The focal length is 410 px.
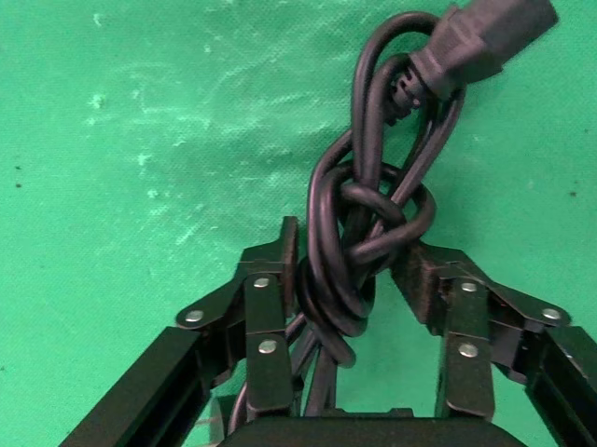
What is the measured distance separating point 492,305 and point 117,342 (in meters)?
0.172

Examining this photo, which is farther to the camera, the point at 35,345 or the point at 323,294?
the point at 35,345

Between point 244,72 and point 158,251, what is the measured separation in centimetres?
8.8

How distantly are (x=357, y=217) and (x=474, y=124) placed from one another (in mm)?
61

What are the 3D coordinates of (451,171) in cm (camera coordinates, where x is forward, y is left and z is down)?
(16.3, -6.3, -2.1)

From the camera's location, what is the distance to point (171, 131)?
172mm

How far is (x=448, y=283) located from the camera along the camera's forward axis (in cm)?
12.4

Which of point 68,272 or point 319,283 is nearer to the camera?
point 319,283

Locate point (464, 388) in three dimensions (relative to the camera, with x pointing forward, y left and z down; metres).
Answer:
(0.082, -0.035, 0.035)

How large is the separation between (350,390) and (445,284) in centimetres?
9.5

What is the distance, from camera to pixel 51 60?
17.1 cm

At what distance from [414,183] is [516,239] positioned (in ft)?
0.186

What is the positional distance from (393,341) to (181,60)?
0.151 m

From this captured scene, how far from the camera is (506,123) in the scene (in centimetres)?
15.6

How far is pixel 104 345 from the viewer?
20.3 centimetres

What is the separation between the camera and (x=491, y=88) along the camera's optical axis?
153mm

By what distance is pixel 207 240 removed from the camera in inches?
7.22

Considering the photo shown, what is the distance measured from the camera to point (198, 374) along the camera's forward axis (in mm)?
103

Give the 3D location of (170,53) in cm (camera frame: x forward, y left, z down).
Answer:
(16.5, 5.1, -6.8)

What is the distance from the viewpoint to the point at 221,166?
17.4 cm

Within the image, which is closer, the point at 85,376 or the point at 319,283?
the point at 319,283
